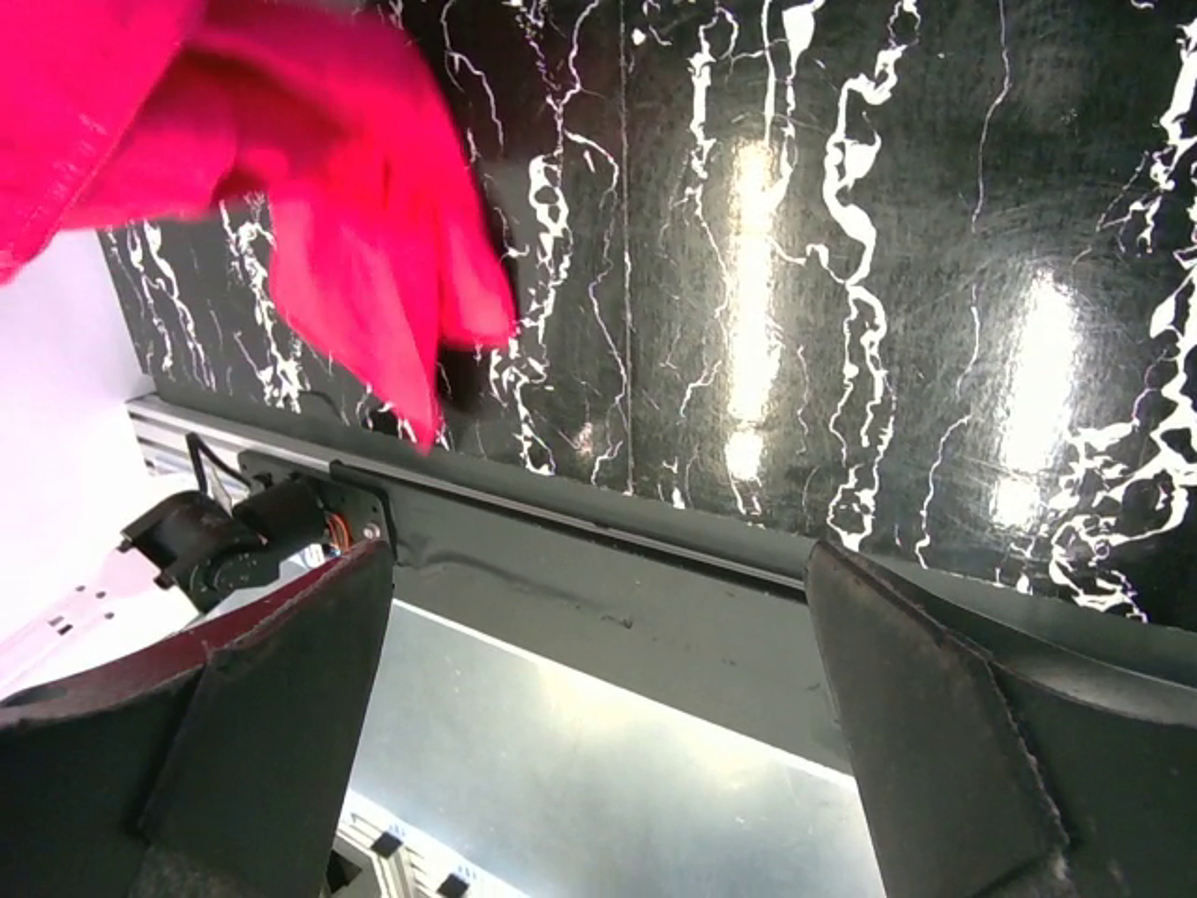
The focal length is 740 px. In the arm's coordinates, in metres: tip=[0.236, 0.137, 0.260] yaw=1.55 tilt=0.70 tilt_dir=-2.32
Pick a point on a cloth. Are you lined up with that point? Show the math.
Cloth: at (146, 107)
Going straight down, the gripper lands at: (888, 310)
Gap right in the picture ≈ -0.234 m
Gap up in the picture ≈ 0.088 m
Picture right, in the arm's axes = (cos(yaw), sin(yaw)) = (cos(1.55), sin(1.55)) = (0.021, 1.000)
Picture up, in the arm's axes = (-sin(yaw), cos(yaw)) = (-1.000, 0.021)
Move = gap right · picture right + gap up · picture up = -0.234 · (0.021, 1.000) + 0.088 · (-1.000, 0.021) = (-0.093, -0.232) m
Target = tip + move = (0.236, 0.137) + (-0.093, -0.232) = (0.143, -0.095) m
Distance to move = √((-0.093)² + (-0.232)²) = 0.250 m
Lined up (within 0.02 m)? 0.250 ≥ 0.02, so no
